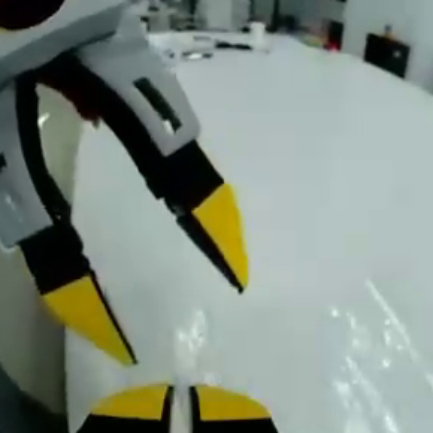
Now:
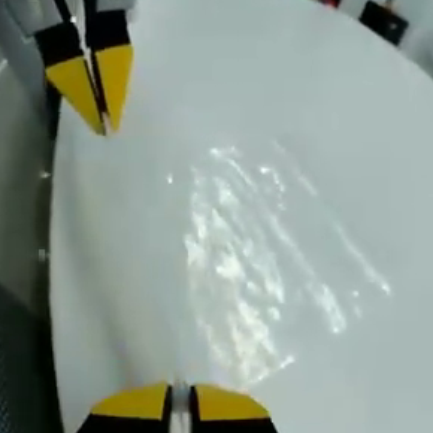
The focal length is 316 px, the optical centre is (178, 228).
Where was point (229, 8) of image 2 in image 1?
[236, 78]
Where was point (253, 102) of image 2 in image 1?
[268, 199]
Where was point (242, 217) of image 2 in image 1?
[262, 354]
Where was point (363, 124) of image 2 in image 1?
[388, 192]
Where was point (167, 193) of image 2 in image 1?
[180, 339]
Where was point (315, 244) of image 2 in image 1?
[344, 366]
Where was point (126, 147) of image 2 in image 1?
[134, 286]
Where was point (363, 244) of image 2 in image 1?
[397, 349]
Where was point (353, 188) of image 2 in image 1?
[384, 282]
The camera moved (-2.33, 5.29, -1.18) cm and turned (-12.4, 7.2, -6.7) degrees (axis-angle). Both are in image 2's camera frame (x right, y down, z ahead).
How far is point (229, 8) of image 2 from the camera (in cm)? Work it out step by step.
In image 1: (236, 78)
Lens distortion: too large to triangulate
Estimated depth ≈ 62.4 cm
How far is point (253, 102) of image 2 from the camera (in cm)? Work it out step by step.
In image 1: (268, 199)
Lens distortion: too large to triangulate
Estimated depth ≈ 33.2 cm
